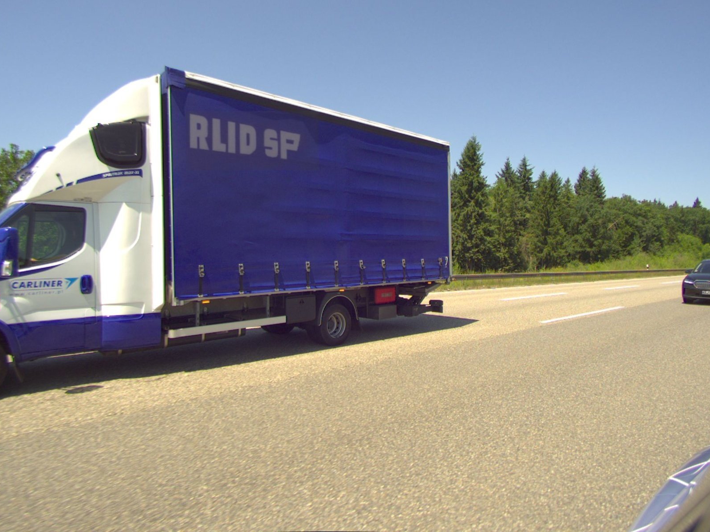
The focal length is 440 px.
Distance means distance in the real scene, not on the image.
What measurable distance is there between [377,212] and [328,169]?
4.38 ft

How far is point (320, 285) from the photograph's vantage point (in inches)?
286

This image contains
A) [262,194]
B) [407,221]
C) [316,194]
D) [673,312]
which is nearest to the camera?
[262,194]

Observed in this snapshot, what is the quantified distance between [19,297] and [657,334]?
11.0 m

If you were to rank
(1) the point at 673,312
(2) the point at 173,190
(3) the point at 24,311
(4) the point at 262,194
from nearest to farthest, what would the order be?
(3) the point at 24,311, (2) the point at 173,190, (4) the point at 262,194, (1) the point at 673,312

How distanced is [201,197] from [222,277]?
1.15 metres

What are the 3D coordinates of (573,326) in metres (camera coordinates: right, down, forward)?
(5.10, 1.35, 10.65)

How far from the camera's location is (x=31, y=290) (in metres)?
4.77

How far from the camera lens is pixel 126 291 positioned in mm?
5479

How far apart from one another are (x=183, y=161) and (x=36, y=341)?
2744mm

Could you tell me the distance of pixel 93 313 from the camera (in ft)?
17.1

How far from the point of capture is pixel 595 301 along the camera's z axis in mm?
16738

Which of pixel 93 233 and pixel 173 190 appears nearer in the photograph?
pixel 93 233

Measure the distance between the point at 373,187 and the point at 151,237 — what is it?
4062mm

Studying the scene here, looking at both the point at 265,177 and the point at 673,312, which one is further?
the point at 673,312

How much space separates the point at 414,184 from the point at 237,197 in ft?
13.3

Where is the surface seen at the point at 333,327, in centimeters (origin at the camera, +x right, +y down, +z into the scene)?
(-39, 109, 803)

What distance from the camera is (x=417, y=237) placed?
9060 millimetres

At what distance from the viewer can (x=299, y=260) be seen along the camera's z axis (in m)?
6.98

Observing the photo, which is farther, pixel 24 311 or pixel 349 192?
pixel 349 192

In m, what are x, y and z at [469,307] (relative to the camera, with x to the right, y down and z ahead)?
(3.66, 1.28, 14.42)

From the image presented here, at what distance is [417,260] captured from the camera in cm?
907

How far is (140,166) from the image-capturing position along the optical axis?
18.0 ft
